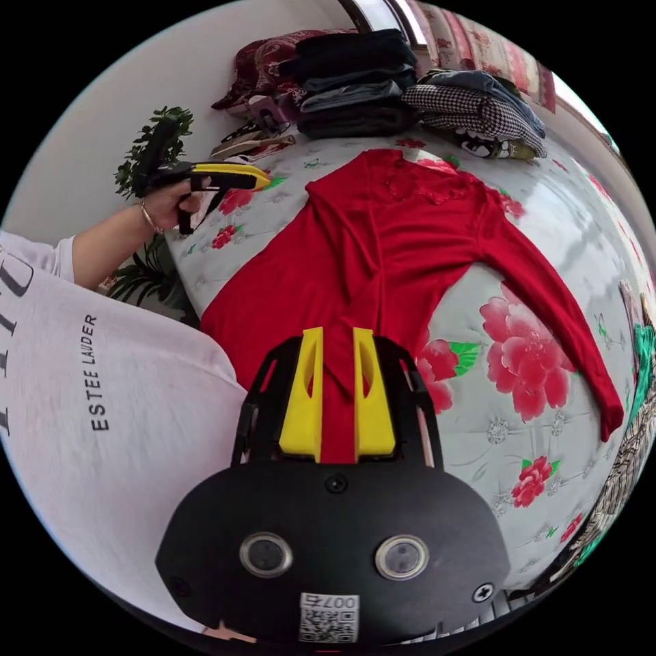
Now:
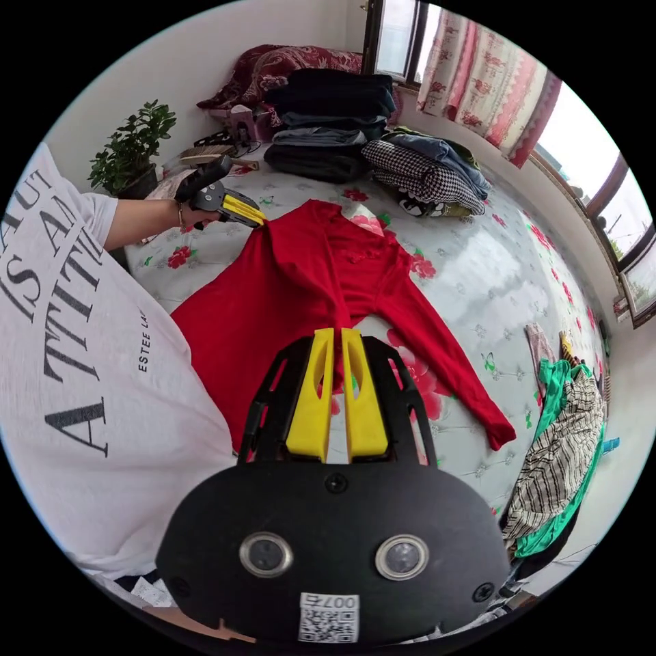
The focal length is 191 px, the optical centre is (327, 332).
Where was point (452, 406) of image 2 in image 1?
[576, 386]
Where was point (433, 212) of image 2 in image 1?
[501, 152]
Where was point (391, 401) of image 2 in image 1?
on the gripper
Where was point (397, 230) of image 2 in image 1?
[471, 170]
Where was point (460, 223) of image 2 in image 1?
[529, 166]
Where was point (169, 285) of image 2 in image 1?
[214, 267]
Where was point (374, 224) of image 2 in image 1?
[443, 166]
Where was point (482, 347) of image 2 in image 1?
[593, 306]
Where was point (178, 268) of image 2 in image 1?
[223, 247]
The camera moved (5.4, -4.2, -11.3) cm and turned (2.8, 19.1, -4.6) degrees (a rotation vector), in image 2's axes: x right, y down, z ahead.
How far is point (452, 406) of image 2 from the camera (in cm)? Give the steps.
In image 1: (576, 386)
Lens distortion: too large to triangulate
Depth ≈ 36.2 cm
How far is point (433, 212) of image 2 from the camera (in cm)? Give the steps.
In image 1: (501, 152)
Lens distortion: too large to triangulate
Depth ≈ 53.1 cm
